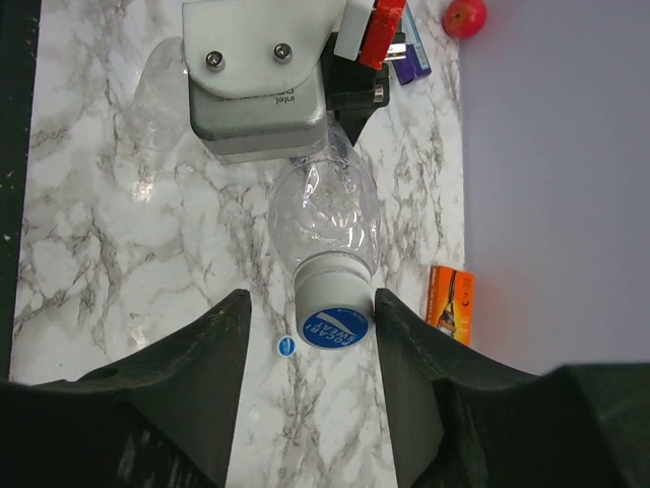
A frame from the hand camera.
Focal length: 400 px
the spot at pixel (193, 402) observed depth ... 8.4 cm.
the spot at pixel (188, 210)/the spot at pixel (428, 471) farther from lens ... The spot at pixel (188, 210).
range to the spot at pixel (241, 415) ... 51.2 cm.
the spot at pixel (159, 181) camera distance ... 47.8 cm.
